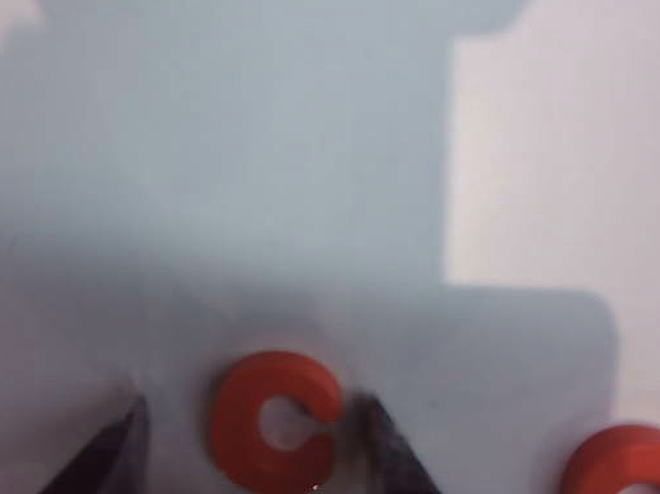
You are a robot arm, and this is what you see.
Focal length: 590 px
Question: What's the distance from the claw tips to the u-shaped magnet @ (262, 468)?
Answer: around 1.2 centimetres

